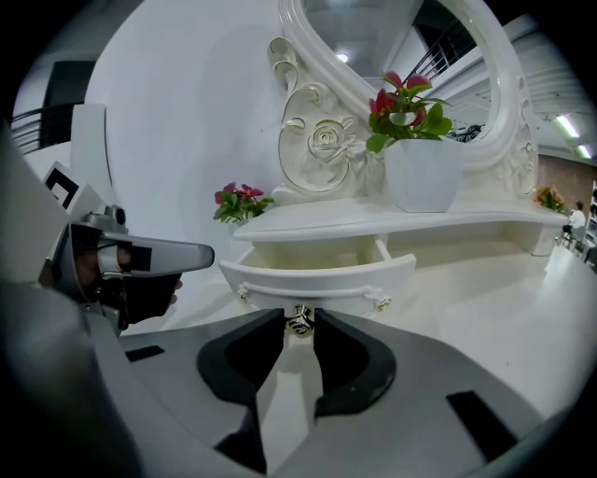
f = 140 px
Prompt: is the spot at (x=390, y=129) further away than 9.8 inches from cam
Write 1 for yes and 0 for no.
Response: 0

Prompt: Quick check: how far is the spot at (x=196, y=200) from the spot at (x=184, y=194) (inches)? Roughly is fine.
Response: Roughly 2 inches in a straight line.

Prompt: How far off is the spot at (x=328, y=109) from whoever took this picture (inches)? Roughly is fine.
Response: Looks like 7 inches.

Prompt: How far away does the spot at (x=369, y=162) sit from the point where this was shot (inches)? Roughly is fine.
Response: It's about 8 inches away.

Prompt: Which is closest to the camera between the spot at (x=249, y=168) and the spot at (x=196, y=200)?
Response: The spot at (x=249, y=168) is closest.

